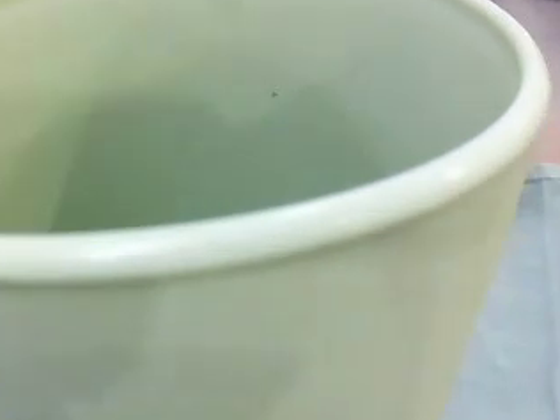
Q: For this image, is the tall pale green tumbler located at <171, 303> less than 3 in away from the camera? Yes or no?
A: Yes
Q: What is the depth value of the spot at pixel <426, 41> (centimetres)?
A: 9.4
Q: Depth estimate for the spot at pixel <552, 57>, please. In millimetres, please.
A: 2560
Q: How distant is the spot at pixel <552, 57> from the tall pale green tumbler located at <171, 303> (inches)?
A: 112.4
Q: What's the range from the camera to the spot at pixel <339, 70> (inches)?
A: 4.3
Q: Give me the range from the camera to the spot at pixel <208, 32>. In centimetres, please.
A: 11.2
